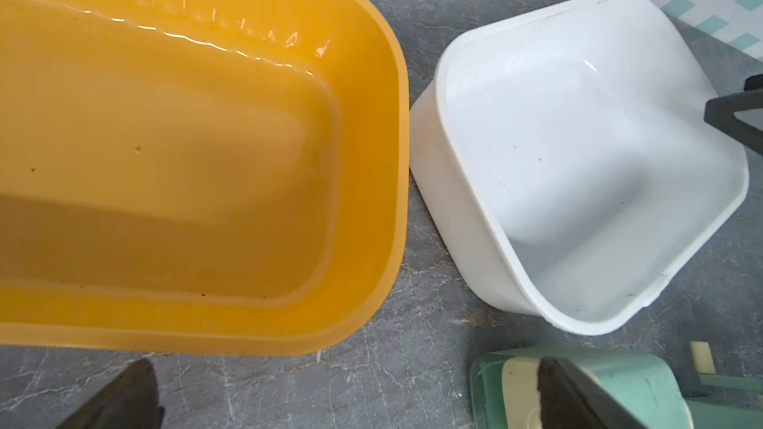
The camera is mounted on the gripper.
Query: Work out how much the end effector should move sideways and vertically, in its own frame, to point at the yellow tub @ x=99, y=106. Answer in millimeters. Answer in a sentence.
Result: The alignment correction needed for the yellow tub @ x=99, y=106 in the gripper frame is 125 mm left and 25 mm up.
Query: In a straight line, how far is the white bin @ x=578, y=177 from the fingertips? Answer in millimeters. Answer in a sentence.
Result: The separation between the fingertips and the white bin @ x=578, y=177 measures 280 mm.
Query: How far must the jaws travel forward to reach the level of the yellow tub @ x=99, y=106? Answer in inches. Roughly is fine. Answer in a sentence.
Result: In the gripper's forward direction, the gap from the tips to the yellow tub @ x=99, y=106 measures 5 in.
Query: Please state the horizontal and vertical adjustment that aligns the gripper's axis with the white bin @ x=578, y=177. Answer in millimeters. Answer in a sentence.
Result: The sideways and vertical offset from the gripper's axis to the white bin @ x=578, y=177 is 184 mm right and 56 mm down.
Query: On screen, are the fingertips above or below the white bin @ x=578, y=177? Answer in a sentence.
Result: In the frame, the fingertips are below the white bin @ x=578, y=177.
